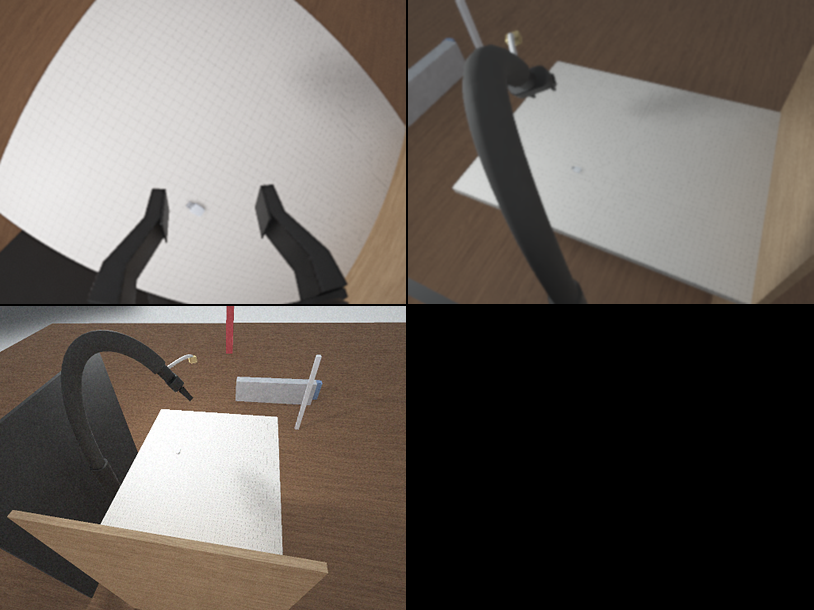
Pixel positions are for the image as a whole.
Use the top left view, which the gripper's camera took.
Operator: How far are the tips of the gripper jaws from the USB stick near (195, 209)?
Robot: 285 mm
